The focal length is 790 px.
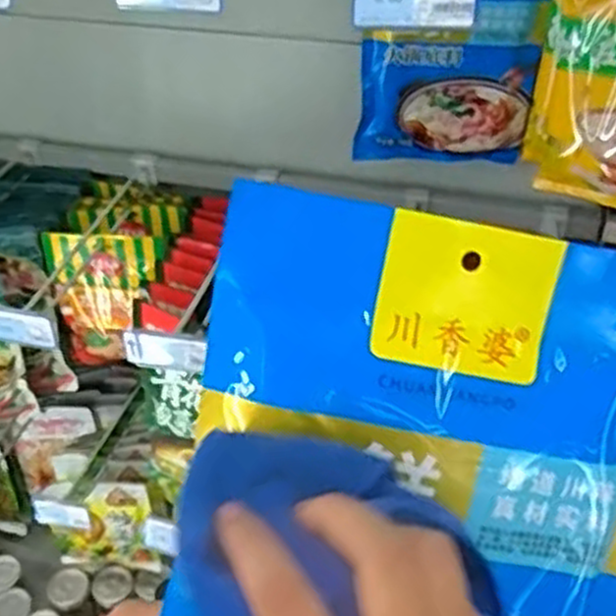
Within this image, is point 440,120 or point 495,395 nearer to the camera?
point 495,395

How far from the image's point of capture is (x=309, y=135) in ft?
3.547

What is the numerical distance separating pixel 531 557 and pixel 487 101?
2.164 ft

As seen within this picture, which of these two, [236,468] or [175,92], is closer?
[236,468]

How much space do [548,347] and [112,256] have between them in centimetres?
76.7

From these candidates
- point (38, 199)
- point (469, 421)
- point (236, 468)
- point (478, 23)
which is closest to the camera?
point (236, 468)

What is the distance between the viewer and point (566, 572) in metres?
0.322

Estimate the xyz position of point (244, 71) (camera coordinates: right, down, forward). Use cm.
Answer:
(-8.6, -31.9, 104.5)

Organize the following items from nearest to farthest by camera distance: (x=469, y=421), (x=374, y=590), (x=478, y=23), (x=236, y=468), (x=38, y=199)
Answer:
1. (x=374, y=590)
2. (x=236, y=468)
3. (x=469, y=421)
4. (x=478, y=23)
5. (x=38, y=199)

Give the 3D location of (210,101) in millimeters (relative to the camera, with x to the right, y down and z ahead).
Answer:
(-137, -290, 1089)

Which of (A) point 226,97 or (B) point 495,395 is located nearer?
(B) point 495,395

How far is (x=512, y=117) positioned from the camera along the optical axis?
896mm

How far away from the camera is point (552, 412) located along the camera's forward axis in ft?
1.029

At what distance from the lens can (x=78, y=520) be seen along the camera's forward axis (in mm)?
1032

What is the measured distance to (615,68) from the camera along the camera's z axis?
753 mm

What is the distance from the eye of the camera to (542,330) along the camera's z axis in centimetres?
31.3

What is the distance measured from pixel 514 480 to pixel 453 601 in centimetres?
7.7

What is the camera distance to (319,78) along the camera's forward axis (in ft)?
3.376

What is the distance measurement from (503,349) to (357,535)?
0.102m

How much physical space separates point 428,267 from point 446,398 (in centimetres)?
5.0

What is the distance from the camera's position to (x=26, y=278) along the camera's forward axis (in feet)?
3.347

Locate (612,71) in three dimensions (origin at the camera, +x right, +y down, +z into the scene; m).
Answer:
(0.288, -0.225, 0.756)

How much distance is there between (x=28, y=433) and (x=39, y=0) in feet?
2.201
